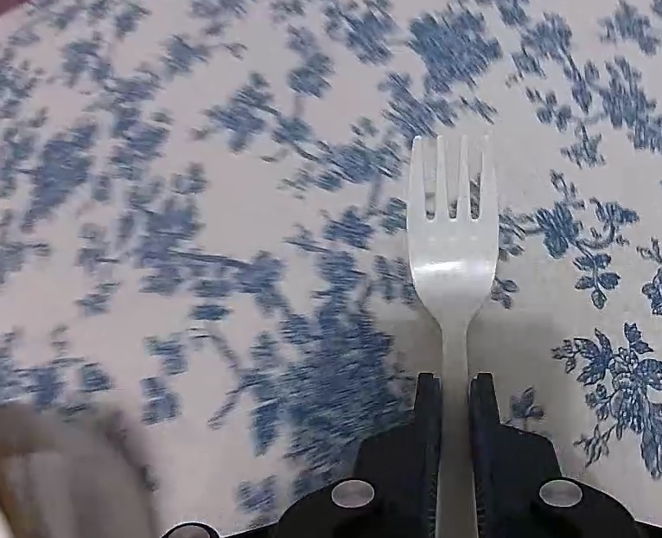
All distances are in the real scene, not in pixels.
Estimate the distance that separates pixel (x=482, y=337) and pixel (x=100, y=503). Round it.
16 cm

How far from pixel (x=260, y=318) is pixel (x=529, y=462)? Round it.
Best guess: 14 cm.

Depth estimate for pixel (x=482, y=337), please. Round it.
19 cm or so.

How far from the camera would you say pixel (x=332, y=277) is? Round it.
That's 21 cm.

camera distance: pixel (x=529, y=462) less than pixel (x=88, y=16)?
yes

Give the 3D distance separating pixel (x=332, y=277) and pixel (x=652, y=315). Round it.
~13 cm

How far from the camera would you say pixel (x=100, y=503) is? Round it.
The camera is 18 cm from pixel (x=100, y=503).

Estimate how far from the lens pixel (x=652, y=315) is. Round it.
Pixel (x=652, y=315) sits about 18 cm away.

